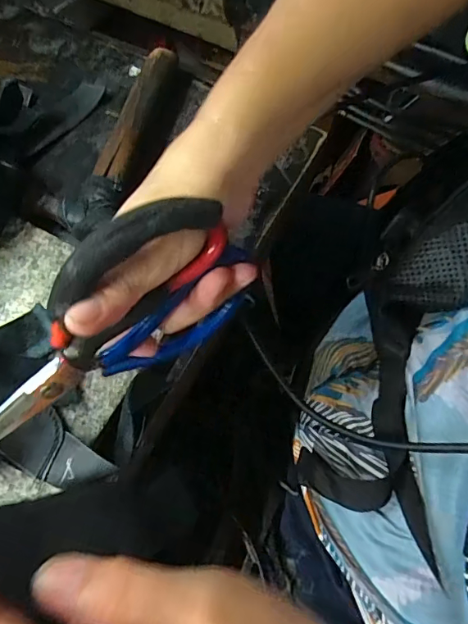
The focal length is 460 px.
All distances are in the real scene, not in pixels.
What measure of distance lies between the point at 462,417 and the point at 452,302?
0.073 m

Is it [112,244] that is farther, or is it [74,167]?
[74,167]

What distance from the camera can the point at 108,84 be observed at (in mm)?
390

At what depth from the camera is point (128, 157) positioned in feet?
1.100

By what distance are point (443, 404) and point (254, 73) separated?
215 millimetres

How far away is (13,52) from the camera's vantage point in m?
0.402

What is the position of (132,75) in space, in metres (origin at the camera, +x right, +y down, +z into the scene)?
(-0.095, -0.218, 0.399)

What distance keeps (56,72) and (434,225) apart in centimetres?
35.1

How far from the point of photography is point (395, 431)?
331 millimetres

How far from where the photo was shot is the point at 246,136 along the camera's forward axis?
0.690 ft

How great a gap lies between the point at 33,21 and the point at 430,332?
0.457m

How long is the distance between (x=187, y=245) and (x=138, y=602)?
13.8 cm

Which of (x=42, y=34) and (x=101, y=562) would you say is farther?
(x=42, y=34)

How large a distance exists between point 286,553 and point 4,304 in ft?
1.036

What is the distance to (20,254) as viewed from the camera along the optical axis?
31.0 cm

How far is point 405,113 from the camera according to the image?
0.611m

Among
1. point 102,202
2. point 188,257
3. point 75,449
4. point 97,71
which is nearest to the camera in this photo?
point 188,257

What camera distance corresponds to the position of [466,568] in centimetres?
23.4

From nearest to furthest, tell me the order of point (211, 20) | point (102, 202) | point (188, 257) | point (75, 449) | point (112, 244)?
point (112, 244) < point (188, 257) < point (75, 449) < point (102, 202) < point (211, 20)

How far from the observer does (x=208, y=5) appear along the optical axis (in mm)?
857

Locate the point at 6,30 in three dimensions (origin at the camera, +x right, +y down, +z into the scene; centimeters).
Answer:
(-22.6, -27.9, 41.0)

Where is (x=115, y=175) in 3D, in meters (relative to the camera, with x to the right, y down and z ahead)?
(-0.090, -0.103, 0.329)

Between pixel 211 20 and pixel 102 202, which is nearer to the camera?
pixel 102 202
